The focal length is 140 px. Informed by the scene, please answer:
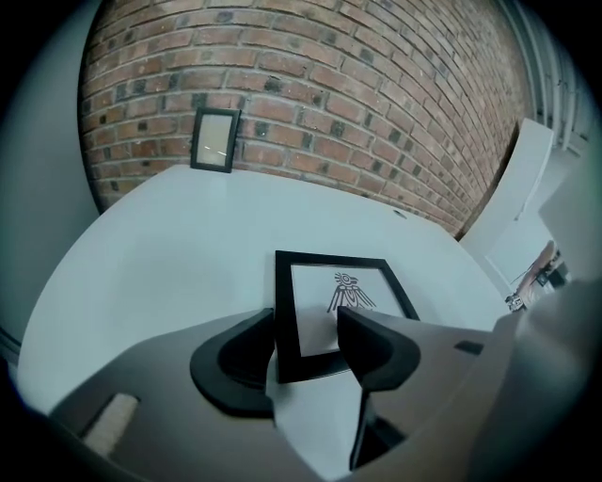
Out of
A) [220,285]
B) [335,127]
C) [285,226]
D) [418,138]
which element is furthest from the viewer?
[418,138]

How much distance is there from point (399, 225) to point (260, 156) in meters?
0.441

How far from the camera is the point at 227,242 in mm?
158

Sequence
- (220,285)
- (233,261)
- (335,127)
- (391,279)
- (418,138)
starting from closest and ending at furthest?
(220,285), (233,261), (391,279), (335,127), (418,138)

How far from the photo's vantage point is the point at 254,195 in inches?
10.33

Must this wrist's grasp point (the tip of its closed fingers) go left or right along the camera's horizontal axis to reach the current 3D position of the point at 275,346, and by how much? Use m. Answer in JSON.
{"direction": "left", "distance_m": 0.028}

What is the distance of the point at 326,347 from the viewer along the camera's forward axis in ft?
0.306

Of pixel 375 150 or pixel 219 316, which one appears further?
pixel 375 150

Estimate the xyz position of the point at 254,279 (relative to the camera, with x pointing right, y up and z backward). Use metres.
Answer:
(-0.048, -0.039, -0.134)

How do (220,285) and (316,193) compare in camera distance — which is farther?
(316,193)

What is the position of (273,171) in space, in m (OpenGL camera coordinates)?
(-0.086, 0.194, -0.382)

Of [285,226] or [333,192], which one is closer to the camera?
[285,226]

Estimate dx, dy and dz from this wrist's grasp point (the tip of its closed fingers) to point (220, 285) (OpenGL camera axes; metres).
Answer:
(-0.085, 0.010, -0.008)

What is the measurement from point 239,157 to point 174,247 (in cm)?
31.1

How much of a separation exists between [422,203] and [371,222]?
51.2cm

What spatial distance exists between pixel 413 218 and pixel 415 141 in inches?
11.79

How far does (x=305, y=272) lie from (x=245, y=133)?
0.373 metres

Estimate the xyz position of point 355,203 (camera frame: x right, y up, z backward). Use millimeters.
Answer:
(148, 102, -386)

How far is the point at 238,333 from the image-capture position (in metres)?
0.055

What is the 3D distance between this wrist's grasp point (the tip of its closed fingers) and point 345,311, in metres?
0.031

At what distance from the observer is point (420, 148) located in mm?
384

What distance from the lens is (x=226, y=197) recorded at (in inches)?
9.12

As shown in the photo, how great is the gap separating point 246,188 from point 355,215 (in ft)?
0.817

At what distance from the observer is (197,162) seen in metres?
0.287

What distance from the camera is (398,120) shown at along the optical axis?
1.045 feet

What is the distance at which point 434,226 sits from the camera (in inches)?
22.46

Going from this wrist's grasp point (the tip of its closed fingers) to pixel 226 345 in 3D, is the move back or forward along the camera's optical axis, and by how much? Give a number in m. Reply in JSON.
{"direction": "back", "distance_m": 0.063}
